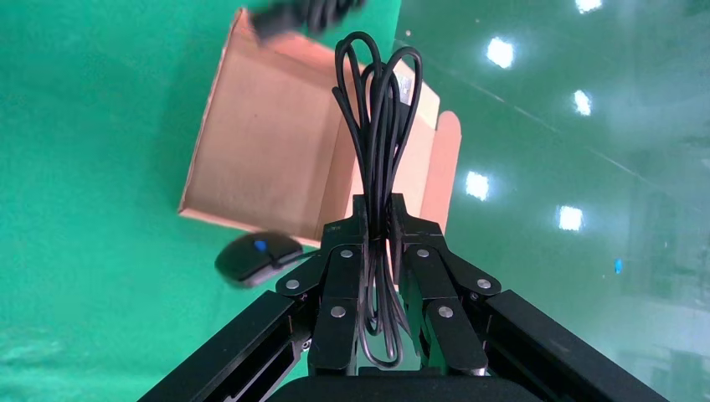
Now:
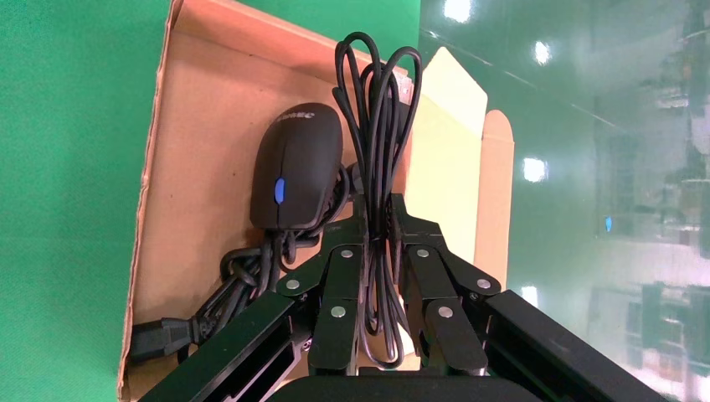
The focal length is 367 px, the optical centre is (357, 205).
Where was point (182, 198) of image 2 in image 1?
[227, 121]
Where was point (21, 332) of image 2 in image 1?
[140, 169]
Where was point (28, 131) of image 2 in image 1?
[159, 73]
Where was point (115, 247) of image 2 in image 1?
[189, 139]
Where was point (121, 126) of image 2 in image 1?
[201, 78]
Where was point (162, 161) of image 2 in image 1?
[219, 99]
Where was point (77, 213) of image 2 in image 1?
[174, 117]
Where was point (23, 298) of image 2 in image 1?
[143, 153]
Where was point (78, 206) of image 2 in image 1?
[174, 114]
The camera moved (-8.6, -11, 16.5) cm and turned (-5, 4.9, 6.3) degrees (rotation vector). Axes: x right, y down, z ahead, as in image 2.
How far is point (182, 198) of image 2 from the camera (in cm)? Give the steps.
Same point in image 1: (227, 121)
Lens distortion: small
Corrected for the turn = (227, 121) rotated by (5, -4.9, -6.3) degrees = (176, 100)
Parallax in y = 100 - 198 = -98 px
Pixels from centre = 100 - 205 = -105 px
Depth = (focal length * move down - pixels from centre * move ahead) / parallax = (367 * (-11) - (-105) * 16.5) / (-98) = (-4037 - (-1732.5)) / (-98) = -2304.5 / (-98) = 23.5 cm
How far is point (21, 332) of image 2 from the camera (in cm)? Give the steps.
Same point in image 1: (140, 169)
Lens distortion: small
Corrected for the turn = (140, 169) rotated by (5, -4.9, -6.3) degrees = (88, 161)
Parallax in y = 161 - 332 = -171 px
Pixels from centre = 161 - 205 = -44 px
Depth = (focal length * move down - pixels from centre * move ahead) / parallax = (367 * (-11) - (-44) * 16.5) / (-171) = (-4037 - (-726)) / (-171) = -3311 / (-171) = 19.4 cm
